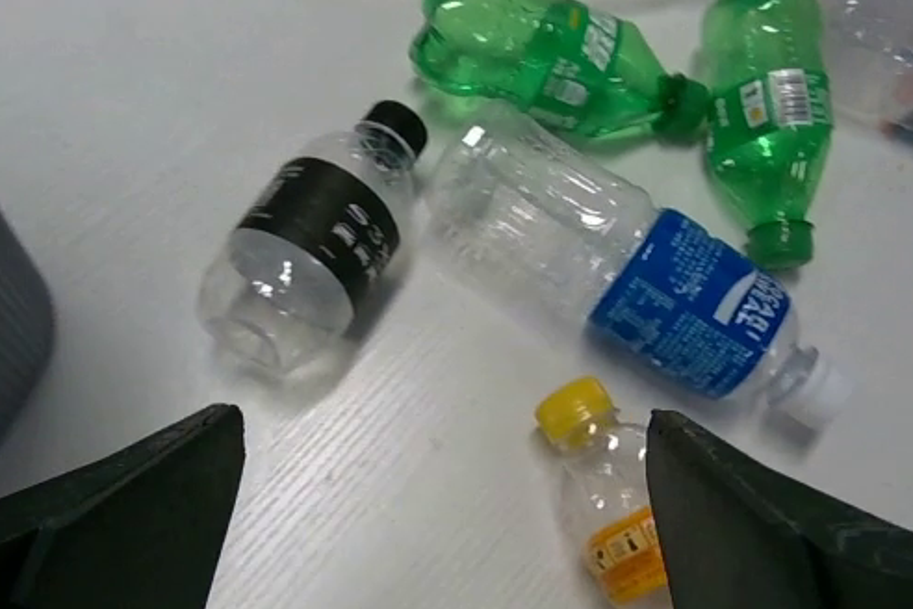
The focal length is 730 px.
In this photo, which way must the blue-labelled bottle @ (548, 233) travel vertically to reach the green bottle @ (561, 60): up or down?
up
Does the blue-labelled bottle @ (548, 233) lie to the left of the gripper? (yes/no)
no
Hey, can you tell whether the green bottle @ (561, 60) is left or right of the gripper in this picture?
right
